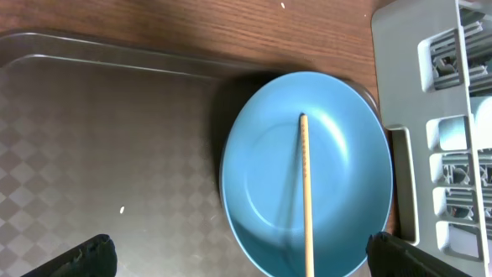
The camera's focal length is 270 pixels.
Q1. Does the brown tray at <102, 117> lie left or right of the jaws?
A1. left

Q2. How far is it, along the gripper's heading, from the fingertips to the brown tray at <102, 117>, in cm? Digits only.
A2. 14.6

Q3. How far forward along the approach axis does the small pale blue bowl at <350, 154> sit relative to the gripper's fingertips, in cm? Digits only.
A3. 21.6

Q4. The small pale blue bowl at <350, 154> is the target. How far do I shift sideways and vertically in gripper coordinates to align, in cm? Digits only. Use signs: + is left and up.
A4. [-13.0, -7.2]

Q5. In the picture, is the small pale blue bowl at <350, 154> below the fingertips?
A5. no

